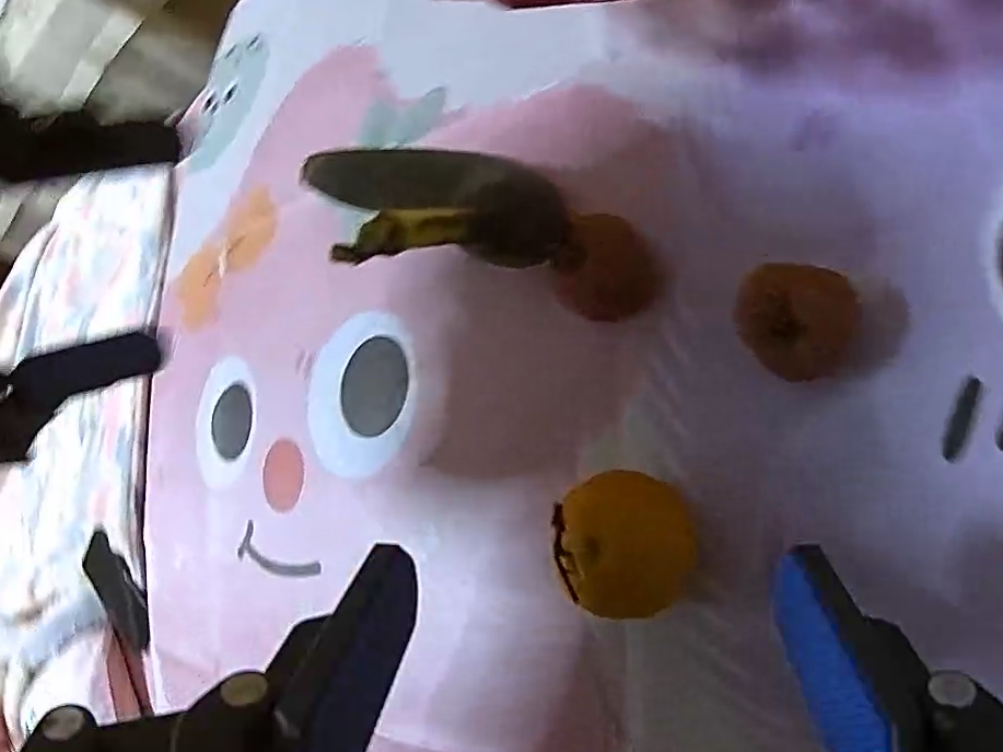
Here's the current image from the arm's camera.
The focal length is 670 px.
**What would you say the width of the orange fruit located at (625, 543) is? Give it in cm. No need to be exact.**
Roughly 4 cm

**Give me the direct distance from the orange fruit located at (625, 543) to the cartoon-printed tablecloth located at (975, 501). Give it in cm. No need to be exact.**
Roughly 9 cm

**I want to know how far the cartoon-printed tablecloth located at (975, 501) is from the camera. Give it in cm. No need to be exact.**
Roughly 15 cm

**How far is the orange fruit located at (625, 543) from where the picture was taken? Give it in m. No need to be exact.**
Roughly 0.16 m

